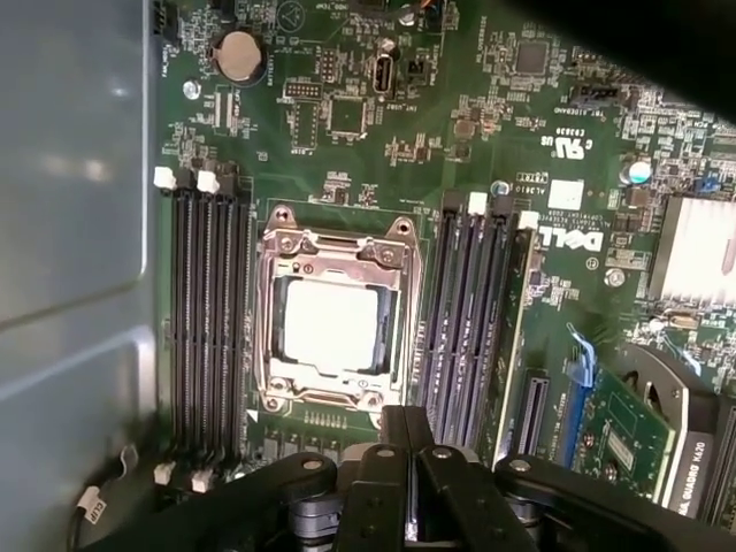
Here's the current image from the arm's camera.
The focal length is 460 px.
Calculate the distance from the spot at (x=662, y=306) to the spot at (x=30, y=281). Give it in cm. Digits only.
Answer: 24.5
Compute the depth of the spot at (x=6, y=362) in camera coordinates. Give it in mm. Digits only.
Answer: 150
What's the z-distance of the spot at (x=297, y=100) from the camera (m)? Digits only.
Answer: 0.199
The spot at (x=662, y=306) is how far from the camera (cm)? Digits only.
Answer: 19.2
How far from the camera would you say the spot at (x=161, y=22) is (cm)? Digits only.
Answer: 19.4
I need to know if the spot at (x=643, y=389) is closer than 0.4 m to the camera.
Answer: yes
